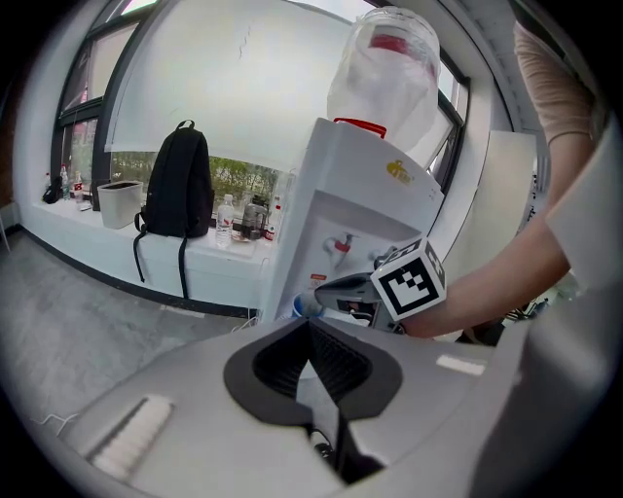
In this image, the depth of point (181, 208) is roughly 49 cm.
Relative to the camera, point (274, 223) sits at a depth of 76 cm.
Point (336, 302) sits 22 cm from the camera.
Between point (358, 292) and point (259, 143), the one that lies farther from the camera is point (259, 143).
In this image, the depth of point (257, 221) is roughly 75 cm.
Seen from the camera, point (186, 220) lies at a depth of 52 cm.
Straight-line distance, point (358, 292) to point (181, 208): 71 cm.
